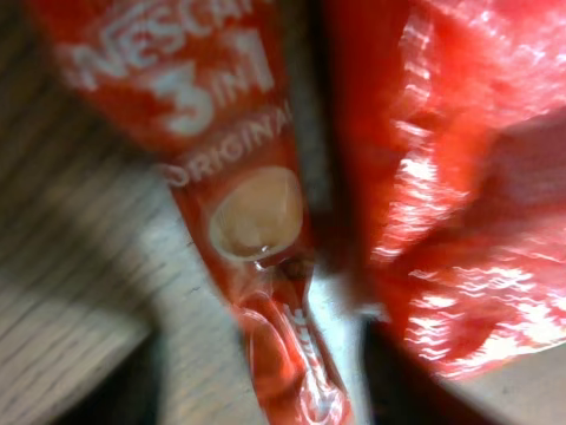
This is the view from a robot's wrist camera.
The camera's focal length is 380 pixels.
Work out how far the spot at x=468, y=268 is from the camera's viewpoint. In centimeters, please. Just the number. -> 8.5
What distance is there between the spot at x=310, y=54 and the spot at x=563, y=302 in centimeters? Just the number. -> 7.9
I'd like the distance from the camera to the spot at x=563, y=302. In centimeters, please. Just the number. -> 9.1
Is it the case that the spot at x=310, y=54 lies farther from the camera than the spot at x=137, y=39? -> yes
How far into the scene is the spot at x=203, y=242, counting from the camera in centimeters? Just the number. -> 6.7
